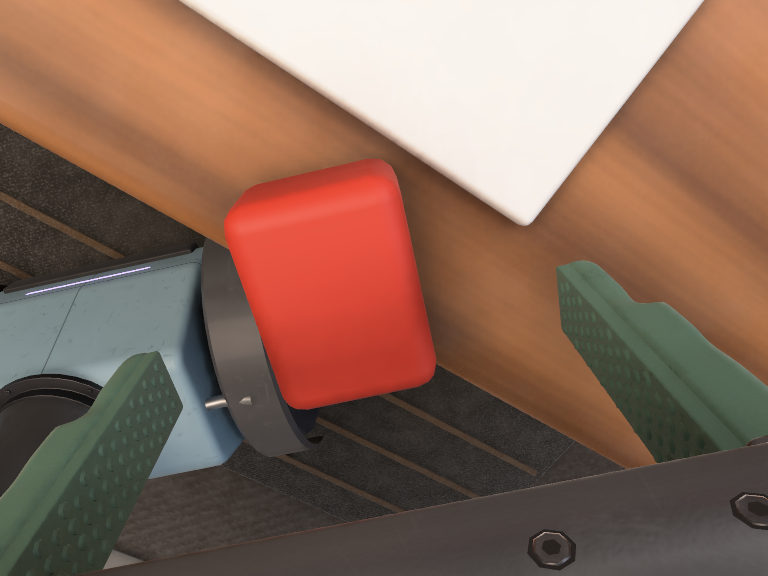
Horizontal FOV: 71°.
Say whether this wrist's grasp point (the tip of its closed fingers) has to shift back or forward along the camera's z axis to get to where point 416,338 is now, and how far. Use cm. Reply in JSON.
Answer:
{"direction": "forward", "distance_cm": 2.2}

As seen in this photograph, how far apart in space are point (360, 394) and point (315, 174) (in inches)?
2.93

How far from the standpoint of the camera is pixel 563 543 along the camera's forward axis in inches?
2.16

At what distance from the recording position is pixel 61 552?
0.324 ft

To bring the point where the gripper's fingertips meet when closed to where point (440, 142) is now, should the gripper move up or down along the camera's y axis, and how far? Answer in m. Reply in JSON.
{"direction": "up", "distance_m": 0.063}

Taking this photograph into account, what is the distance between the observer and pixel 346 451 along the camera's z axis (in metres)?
1.13

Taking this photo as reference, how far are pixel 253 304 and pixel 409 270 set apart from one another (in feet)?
0.16

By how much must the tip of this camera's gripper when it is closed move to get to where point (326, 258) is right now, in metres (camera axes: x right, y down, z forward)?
(-0.011, -0.023, 0.009)

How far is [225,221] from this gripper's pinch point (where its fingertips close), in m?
0.05

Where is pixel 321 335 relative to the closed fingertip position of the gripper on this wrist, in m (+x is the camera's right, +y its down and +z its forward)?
(-0.013, 0.001, 0.019)

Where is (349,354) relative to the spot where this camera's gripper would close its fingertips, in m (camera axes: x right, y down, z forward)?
(-0.005, 0.007, 0.023)

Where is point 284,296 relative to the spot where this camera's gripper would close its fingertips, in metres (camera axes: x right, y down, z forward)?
(-0.024, -0.012, 0.013)

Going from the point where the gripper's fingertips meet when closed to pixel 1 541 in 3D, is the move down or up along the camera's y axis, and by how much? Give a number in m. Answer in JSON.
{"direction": "down", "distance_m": 0.029}

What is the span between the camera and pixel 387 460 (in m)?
1.15

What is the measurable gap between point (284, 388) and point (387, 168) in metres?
0.08

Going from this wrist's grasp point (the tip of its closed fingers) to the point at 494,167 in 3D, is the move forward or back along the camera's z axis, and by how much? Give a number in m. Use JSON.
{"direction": "forward", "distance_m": 0.032}

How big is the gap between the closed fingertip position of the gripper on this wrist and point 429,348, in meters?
0.04

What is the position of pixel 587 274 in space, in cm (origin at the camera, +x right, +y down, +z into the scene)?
(5.1, -0.3, 13.5)

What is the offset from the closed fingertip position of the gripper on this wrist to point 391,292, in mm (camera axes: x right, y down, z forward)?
(9, -13, 14)

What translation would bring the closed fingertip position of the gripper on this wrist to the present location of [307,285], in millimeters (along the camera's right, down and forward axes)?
(-17, -15, 12)
